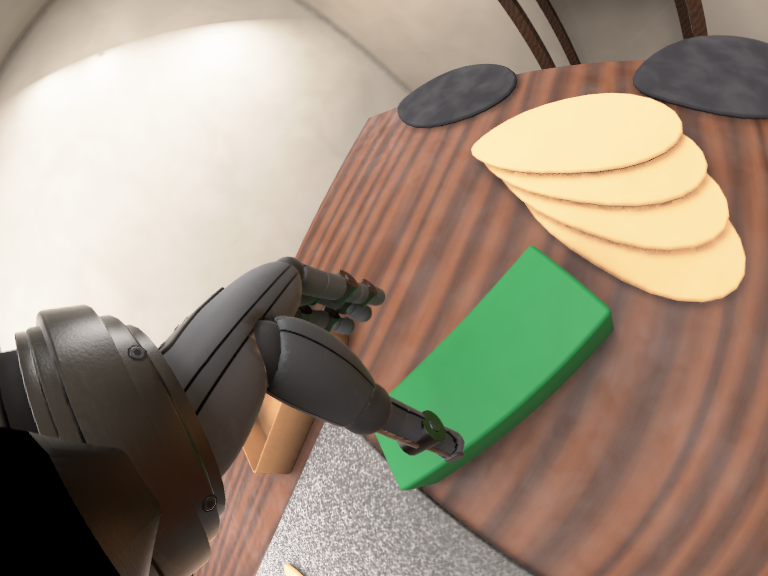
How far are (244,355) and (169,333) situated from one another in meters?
1.643

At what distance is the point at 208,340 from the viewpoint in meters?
0.062

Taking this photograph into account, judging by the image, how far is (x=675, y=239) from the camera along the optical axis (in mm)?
146

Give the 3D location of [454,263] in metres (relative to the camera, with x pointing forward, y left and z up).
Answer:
(0.311, -0.074, 0.026)

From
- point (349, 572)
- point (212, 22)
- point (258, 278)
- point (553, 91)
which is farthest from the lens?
point (212, 22)

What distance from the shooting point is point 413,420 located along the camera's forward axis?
0.101m

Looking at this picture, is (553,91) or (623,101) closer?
(623,101)

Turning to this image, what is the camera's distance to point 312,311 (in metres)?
0.168

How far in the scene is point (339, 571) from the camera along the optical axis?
0.242 meters

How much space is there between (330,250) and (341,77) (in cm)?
158.1

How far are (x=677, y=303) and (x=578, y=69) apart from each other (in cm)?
31.8

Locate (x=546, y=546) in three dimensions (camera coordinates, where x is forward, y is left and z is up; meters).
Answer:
(0.141, -0.120, -0.191)

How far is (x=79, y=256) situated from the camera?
91.0cm

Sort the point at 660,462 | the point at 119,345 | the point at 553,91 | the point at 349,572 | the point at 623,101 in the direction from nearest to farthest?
the point at 119,345
the point at 660,462
the point at 623,101
the point at 349,572
the point at 553,91

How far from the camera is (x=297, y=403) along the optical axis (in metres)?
0.078

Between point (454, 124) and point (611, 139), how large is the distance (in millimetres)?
253

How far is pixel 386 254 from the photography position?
39.8 centimetres

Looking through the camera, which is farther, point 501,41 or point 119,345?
point 501,41

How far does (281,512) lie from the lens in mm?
359

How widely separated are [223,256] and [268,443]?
4.274ft

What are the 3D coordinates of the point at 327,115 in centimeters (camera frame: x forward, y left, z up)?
(153.8, 32.8, 100.3)

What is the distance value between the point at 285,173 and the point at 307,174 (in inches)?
5.14

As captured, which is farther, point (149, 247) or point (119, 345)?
point (149, 247)
